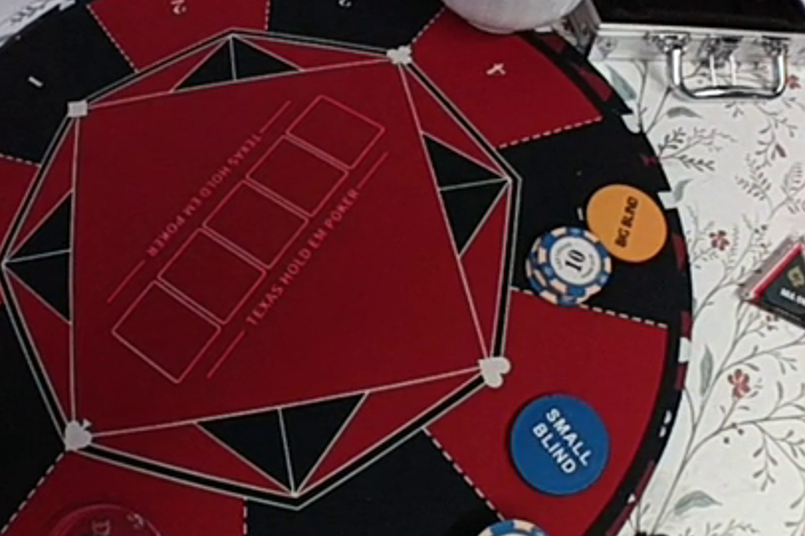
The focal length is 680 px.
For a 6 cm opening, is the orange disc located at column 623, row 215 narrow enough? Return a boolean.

True

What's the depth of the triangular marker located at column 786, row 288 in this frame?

34.5 cm

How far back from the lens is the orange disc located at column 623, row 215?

36.3 cm

